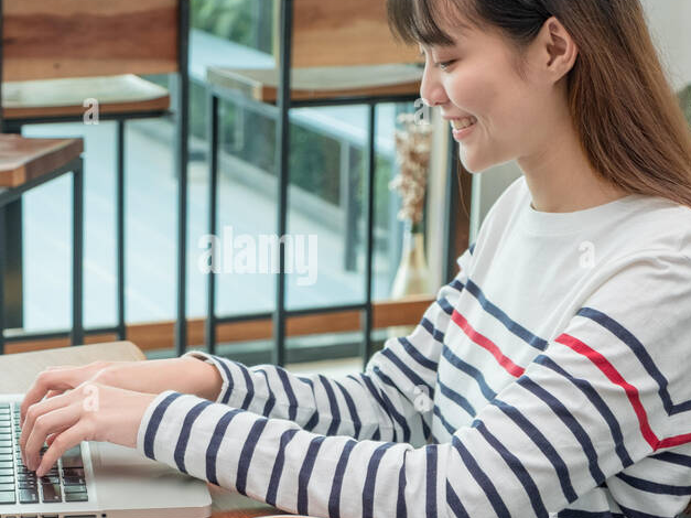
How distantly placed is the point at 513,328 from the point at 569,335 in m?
0.20

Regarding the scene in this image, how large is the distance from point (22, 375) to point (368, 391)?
37 centimetres

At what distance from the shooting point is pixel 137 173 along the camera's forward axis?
384cm

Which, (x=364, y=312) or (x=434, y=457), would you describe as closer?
(x=434, y=457)

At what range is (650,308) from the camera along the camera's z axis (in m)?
1.28

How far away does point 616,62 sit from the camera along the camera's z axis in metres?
1.37

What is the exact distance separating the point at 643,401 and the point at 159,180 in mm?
2673

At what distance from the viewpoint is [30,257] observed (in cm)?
372

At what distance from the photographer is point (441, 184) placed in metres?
4.04

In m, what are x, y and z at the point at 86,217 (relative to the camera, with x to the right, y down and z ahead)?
(-0.64, -0.10, 3.78)

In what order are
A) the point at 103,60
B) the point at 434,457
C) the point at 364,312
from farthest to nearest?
1. the point at 364,312
2. the point at 103,60
3. the point at 434,457

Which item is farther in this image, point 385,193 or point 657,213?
point 385,193

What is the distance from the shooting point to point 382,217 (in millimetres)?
4186

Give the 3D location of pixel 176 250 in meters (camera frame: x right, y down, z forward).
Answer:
(-0.40, -0.02, 3.66)

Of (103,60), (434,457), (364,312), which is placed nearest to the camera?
(434,457)

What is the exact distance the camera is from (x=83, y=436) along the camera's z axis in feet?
4.26

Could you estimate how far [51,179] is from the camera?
2878mm

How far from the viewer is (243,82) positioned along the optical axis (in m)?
3.28

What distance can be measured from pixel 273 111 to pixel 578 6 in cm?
205

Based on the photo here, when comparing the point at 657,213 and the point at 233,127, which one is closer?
the point at 657,213

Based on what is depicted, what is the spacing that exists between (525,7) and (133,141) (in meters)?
2.55

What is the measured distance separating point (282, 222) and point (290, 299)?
0.61m

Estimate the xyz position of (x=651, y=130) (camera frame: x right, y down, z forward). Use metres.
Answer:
(0.27, -0.11, 1.39)
